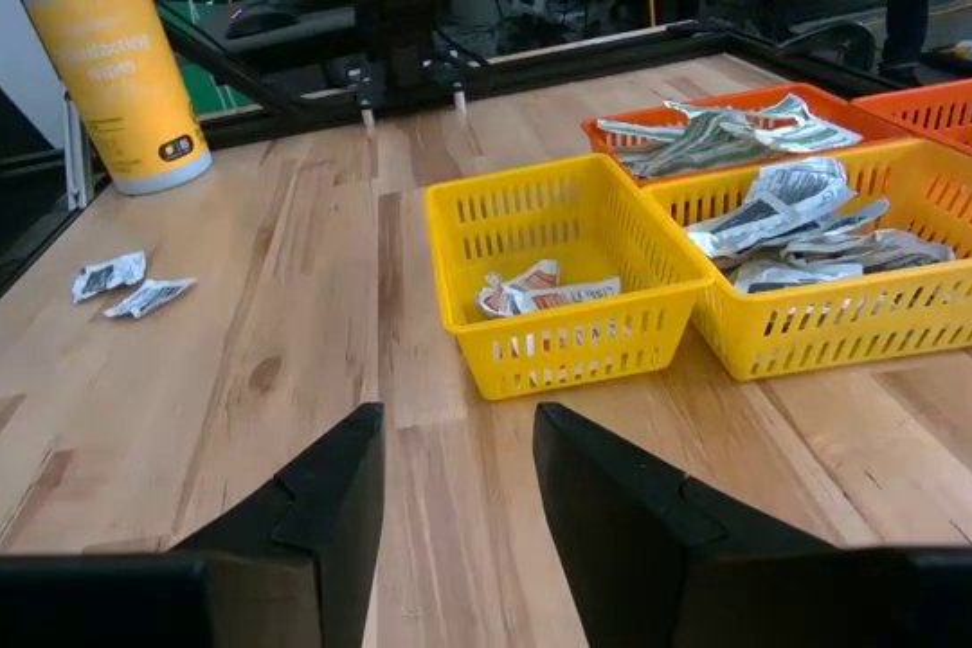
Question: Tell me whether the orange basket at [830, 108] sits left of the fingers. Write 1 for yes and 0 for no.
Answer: 0

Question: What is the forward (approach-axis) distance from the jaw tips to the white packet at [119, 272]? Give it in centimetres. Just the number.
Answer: 35.1

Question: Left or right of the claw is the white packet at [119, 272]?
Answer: left

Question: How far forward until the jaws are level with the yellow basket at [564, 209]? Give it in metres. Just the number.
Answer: 0.275

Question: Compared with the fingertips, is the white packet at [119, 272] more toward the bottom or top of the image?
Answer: top

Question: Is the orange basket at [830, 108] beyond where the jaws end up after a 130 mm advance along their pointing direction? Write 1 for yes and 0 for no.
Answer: 1

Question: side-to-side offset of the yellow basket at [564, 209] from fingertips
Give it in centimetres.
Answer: 8.6 right

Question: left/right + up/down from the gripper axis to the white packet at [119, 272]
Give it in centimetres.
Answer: 24.0 left; 6.7 down

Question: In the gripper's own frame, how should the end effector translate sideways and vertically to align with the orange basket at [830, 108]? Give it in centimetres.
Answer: 25.3 right; 5.5 up

